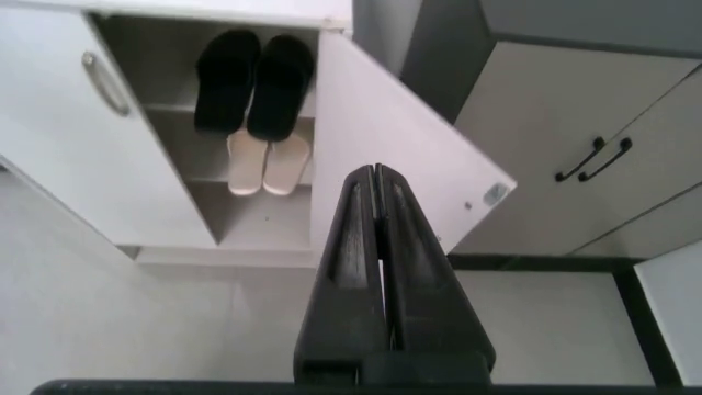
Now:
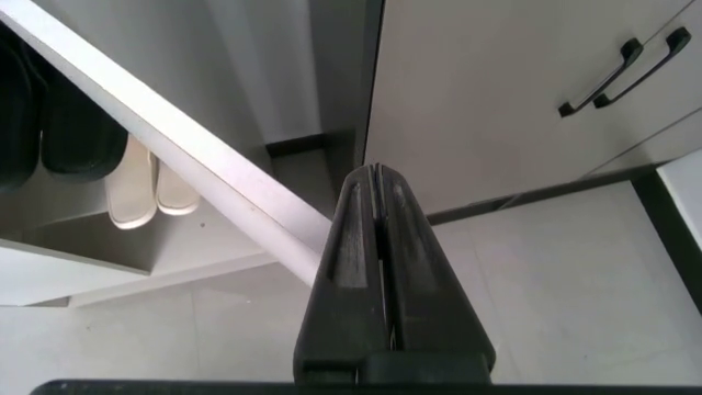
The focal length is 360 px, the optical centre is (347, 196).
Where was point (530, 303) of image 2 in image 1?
[514, 356]
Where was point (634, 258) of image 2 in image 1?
[609, 340]
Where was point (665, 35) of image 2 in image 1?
[618, 140]
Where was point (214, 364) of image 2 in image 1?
[237, 340]
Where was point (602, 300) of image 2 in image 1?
[577, 369]
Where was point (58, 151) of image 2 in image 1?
[257, 122]
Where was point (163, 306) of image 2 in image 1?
[208, 281]
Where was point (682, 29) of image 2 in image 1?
[628, 138]
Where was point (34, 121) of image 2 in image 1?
[246, 103]
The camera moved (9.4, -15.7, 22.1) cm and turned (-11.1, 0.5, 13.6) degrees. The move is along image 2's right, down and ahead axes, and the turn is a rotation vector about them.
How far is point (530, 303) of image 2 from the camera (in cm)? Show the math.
Match in image 1: (514, 356)
Lens distortion: small
Without the rotation = (514, 356) rotated by (11.1, -0.5, -13.6) degrees = (525, 239)
Shift in y = 239 − 303 = -64 px
Pixels from centre = 239 − 196 = 43 px
Depth = (focal length × move down − pixels from centre × move ahead) ÷ shift = (360 × (-15.7) − 43 × 22.1) ÷ (-64) = (-5652 − 950.3) ÷ (-64) = -6602.3 ÷ (-64) = 103.2 cm
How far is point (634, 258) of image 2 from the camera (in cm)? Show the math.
Match in image 1: (609, 340)
Lens distortion: small
Without the rotation = (609, 340) rotated by (11.1, -0.5, -13.6) degrees = (611, 203)
Shift in y = 203 − 258 = -55 px
Pixels from centre = 203 − 196 = 7 px
Depth = (focal length × move down − pixels from centre × move ahead) ÷ shift = (360 × (-15.7) − 7 × 22.1) ÷ (-55) = (-5652 − 154.7) ÷ (-55) = -5806.7 ÷ (-55) = 105.6 cm
